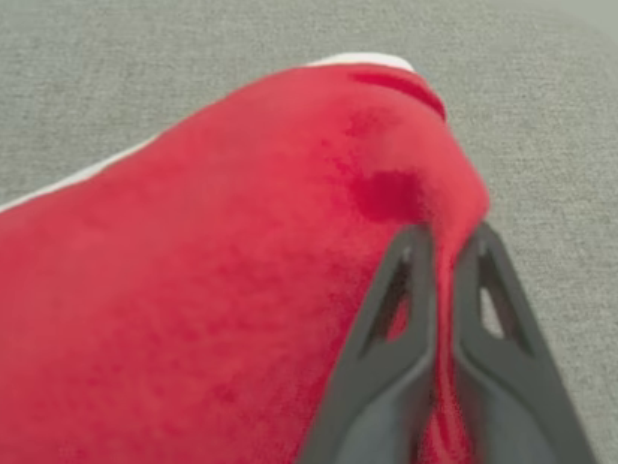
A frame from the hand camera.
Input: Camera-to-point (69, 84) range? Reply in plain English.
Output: In camera coordinates, point (69, 84) has a depth of 26.1 cm.
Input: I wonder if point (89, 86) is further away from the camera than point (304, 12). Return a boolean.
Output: False
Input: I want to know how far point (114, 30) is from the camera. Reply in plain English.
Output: The estimated depth of point (114, 30) from the camera is 28.4 cm.
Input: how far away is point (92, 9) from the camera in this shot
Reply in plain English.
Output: The distance from the camera to point (92, 9) is 29.3 cm.
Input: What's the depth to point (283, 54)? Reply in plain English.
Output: Measured from the camera, point (283, 54) is 28.3 cm away.
